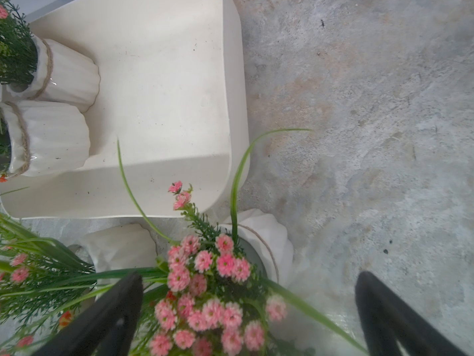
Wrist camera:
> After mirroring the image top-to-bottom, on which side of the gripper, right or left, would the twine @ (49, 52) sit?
left
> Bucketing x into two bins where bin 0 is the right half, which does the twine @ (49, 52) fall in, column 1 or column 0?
column 1
